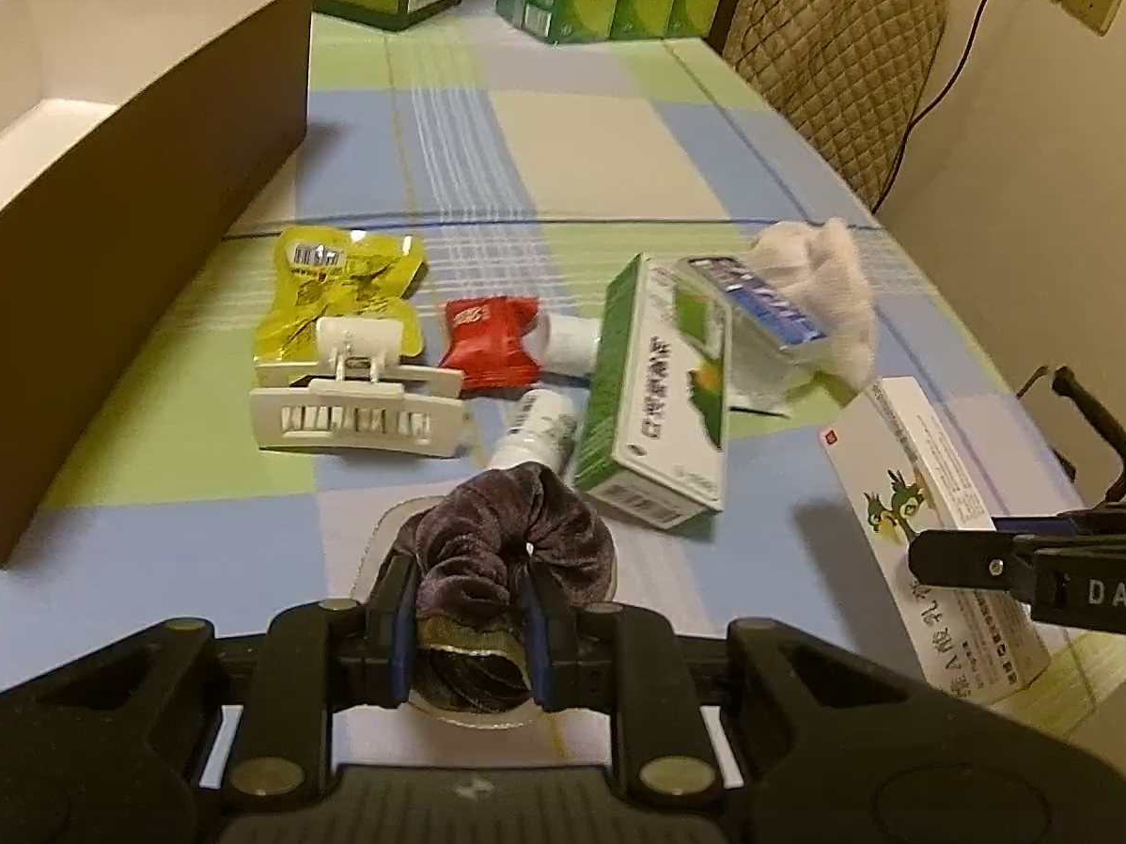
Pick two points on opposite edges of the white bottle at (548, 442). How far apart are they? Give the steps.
Real size: about 2.8 cm
Edge pixels: (511, 423), (570, 454)
Apparent size = sqrt((570 - 511)^2 + (454 - 423)^2) = 67 px
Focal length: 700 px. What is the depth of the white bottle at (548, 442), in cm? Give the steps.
Depth = focal length * real size / apparent size = 700 * 2.8 / 67 = 29.3 cm
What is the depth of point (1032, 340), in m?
0.740
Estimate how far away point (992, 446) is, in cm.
35.2
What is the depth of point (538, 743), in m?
0.225
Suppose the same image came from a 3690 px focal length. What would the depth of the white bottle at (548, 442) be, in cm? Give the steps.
Depth = focal length * real size / apparent size = 3690 * 2.8 / 67 = 154.2 cm
